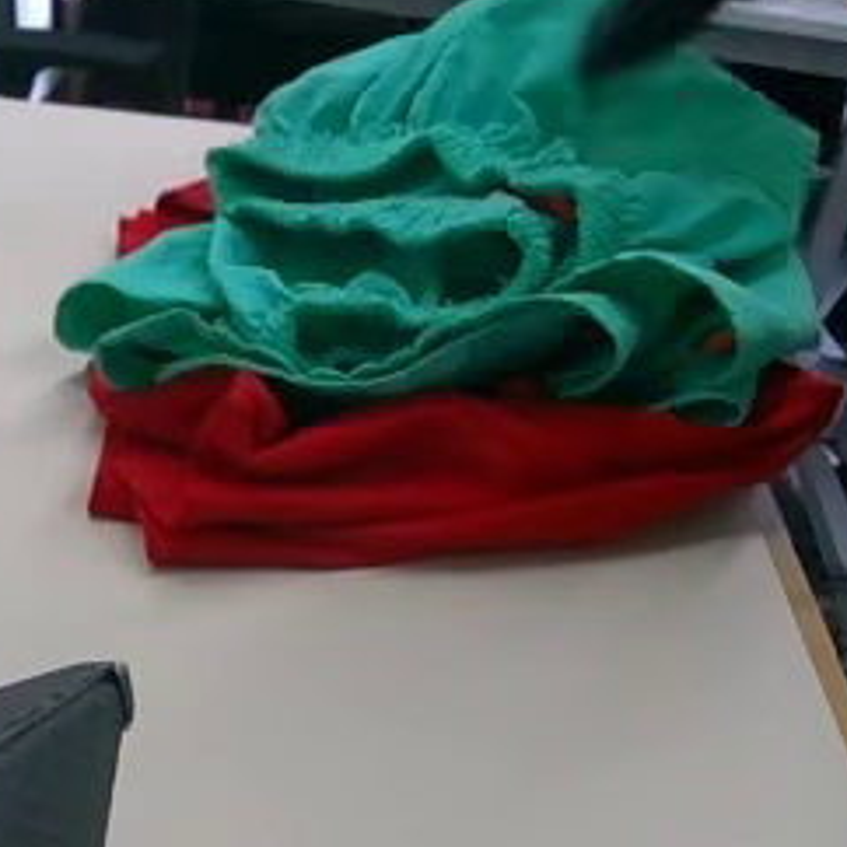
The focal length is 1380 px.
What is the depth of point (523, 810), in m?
0.287
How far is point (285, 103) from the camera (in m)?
0.482
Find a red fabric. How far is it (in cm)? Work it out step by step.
Pixel: (222, 481)
Edges: (100, 470), (786, 465)
Size in the image = sqrt((786 - 100)^2 + (470 - 465)^2) = 686 px
Physical size ≈ 18.7 cm
Distance = focal length * physical size / size in the image = 1380 * 18.7 / 686 = 37.6 cm
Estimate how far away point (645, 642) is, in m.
0.341
